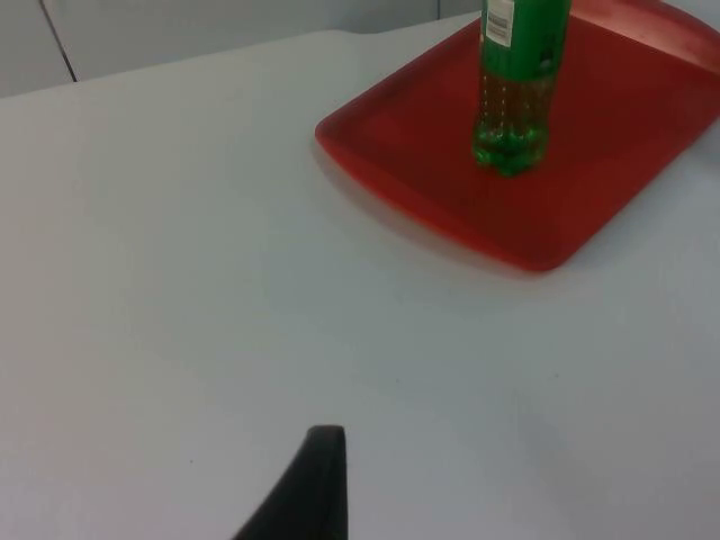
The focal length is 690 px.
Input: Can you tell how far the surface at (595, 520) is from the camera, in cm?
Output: 39.5 centimetres.
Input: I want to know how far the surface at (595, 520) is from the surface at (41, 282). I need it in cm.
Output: 42.4 centimetres.
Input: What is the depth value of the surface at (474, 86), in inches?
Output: 26.3 inches.
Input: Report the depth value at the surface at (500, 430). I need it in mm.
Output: 433 millimetres.
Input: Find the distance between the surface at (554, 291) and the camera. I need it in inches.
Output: 19.8 inches.
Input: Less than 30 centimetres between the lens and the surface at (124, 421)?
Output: No.
